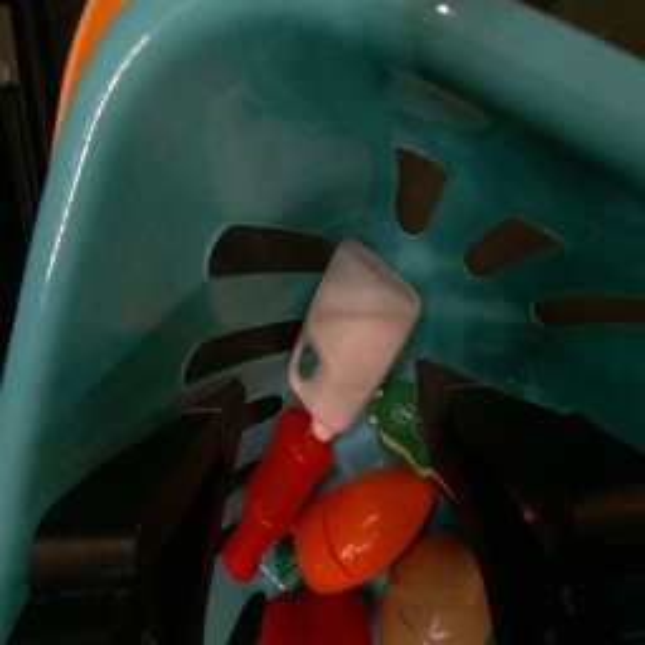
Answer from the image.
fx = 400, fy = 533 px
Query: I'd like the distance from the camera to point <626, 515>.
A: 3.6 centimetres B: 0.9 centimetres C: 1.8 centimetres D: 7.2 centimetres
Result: D
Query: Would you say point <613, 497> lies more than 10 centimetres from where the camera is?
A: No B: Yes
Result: A
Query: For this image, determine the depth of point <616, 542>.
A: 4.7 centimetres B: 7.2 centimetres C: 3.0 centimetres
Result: B
